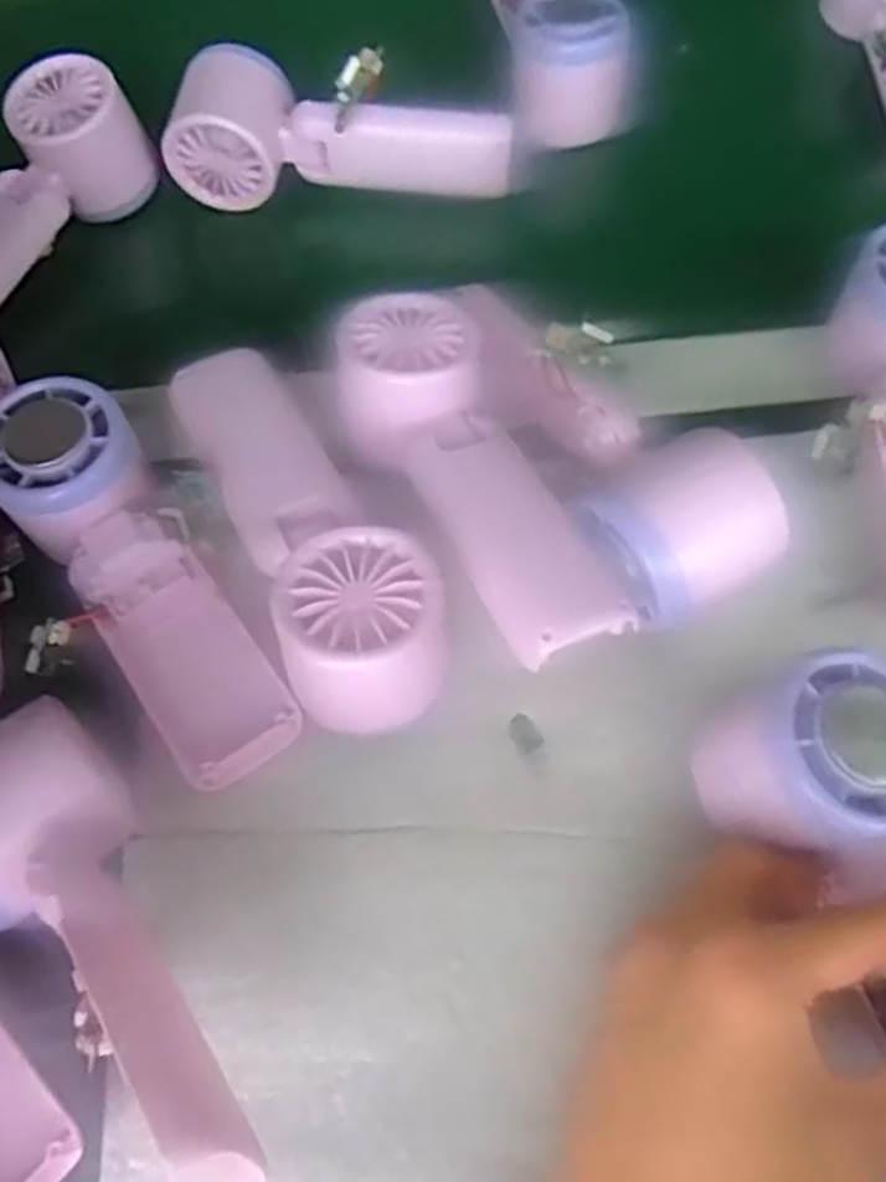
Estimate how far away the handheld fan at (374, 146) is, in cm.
45.1
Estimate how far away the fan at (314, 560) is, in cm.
33.5
